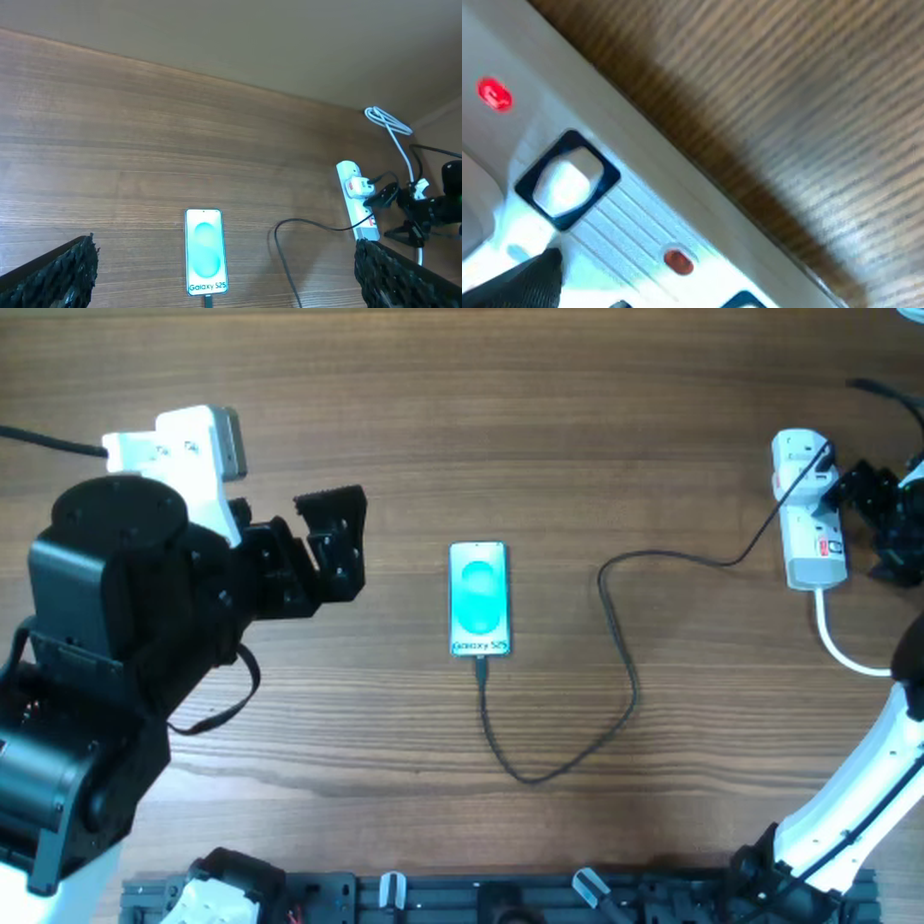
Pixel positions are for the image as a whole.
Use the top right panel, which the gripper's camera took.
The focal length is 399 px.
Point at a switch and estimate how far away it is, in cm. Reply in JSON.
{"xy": [549, 215], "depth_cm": 9.0}
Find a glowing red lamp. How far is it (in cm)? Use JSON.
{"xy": [494, 93], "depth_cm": 8.2}
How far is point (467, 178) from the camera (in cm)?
7.5
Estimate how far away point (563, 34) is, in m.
0.097
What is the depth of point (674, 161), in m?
0.099
